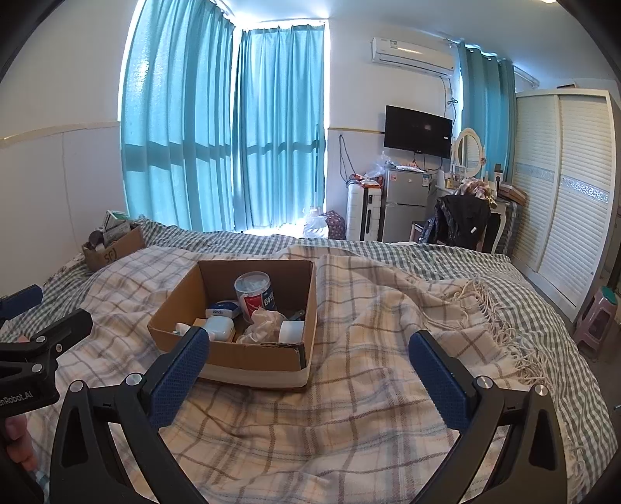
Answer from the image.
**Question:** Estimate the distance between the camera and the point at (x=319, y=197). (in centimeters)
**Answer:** 250.4 centimeters.

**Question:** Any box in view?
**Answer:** Yes.

